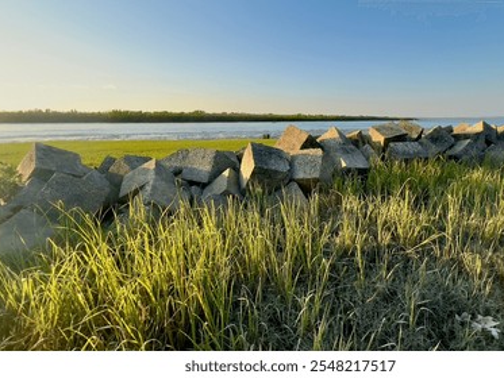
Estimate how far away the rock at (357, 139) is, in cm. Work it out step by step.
Endpoints: (346, 136), (367, 136)
Real span ≈ 27.3 cm
Span in pixels = 367 − 346 = 21 px
Focal length ≈ 320 px
Depth = focal length × real span ÷ span in pixels = 320 × 27.3 ÷ 21 = 416.0 cm
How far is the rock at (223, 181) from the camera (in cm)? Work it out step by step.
Endpoints: (202, 192), (240, 192)
Real span ≈ 31.0 cm
Span in pixels = 240 − 202 = 38 px
Depth = focal length × real span ÷ span in pixels = 320 × 31.0 ÷ 38 = 261.1 cm
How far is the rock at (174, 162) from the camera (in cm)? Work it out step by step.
Endpoints: (189, 149), (169, 169)
Real span ≈ 25.7 cm
Span in pixels = √((189 − 169)² + (169 − 149)²) = 28 px
Depth = focal length × real span ÷ span in pixels = 320 × 25.7 ÷ 28 = 293.7 cm
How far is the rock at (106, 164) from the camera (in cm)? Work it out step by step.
Endpoints: (112, 156), (100, 173)
Real span ≈ 19.7 cm
Span in pixels = √((112 − 100)² + (173 − 156)²) = 21 px
Depth = focal length × real span ÷ span in pixels = 320 × 19.7 ÷ 21 = 300.2 cm
